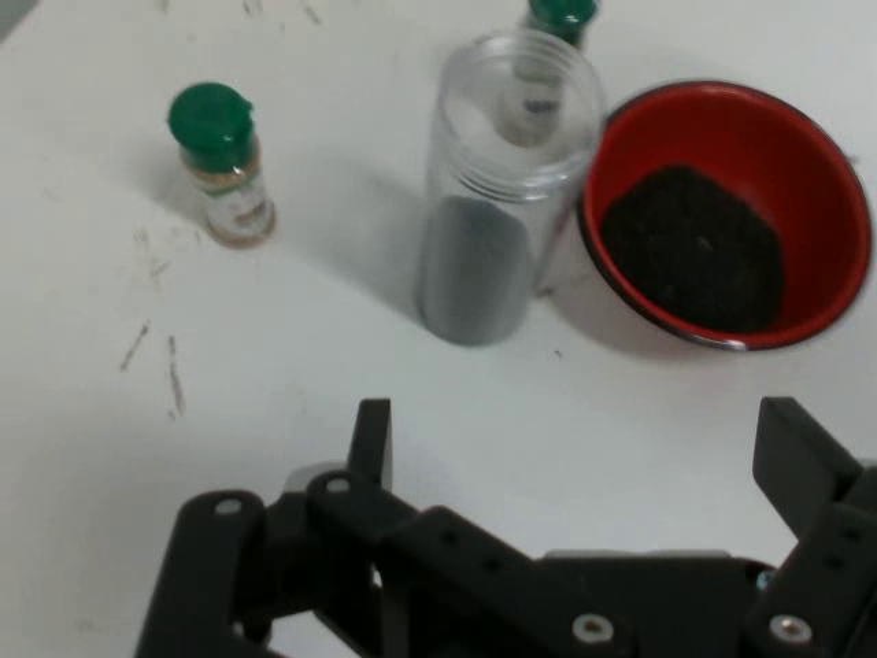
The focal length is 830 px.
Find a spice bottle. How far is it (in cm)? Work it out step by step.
Pixel: (211, 122)
Edges: (189, 173), (259, 157)
Size in pixels = √((259 − 189)² + (173 − 157)²) = 72 px
Real size ≈ 3.3 cm
Depth = focal length × real size / size in pixels = 830 × 3.3 / 72 = 38.0 cm
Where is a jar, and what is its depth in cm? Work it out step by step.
Pixel: (500, 195)
Edges: (428, 175), (574, 200)
Size in pixels = √((574 − 428)² + (200 − 175)²) = 148 px
Real size ≈ 5.8 cm
Depth = focal length × real size / size in pixels = 830 × 5.8 / 148 = 32.5 cm
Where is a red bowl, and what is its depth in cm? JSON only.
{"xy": [735, 133], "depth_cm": 47.2}
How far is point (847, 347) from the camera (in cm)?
47.2
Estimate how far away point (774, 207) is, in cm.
48.2
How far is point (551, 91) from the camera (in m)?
0.310
